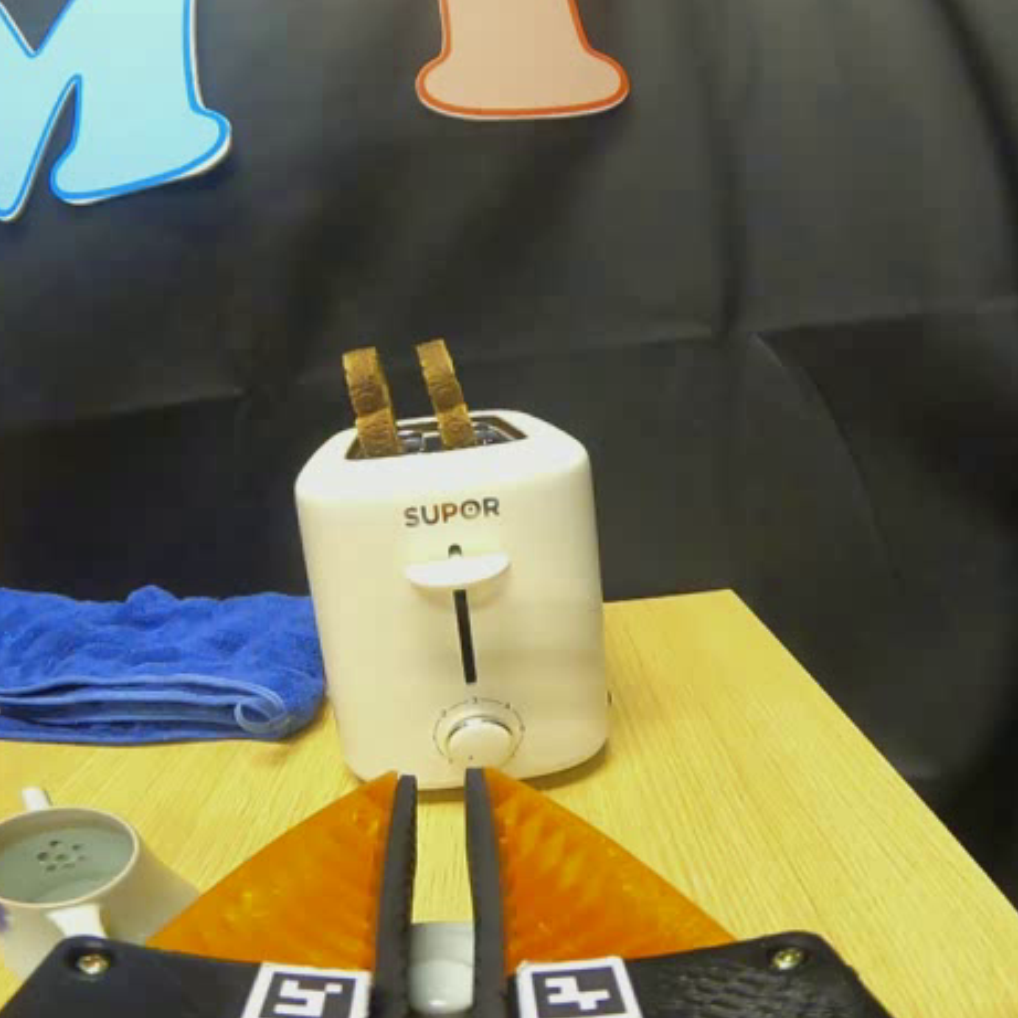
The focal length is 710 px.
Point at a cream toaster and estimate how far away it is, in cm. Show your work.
Position in the image: (453, 561)
Edges: (314, 607), (599, 575)
Apparent span = √((599 − 314)² + (607 − 575)²) = 287 px
Physical span ≈ 11.5 cm
Depth = focal length × physical span ÷ apparent span = 710 × 11.5 ÷ 287 = 28.4 cm
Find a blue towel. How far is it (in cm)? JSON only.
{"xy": [32, 667], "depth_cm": 37.9}
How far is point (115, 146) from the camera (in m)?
0.440
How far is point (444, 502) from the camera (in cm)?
25.6
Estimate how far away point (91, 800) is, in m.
0.281
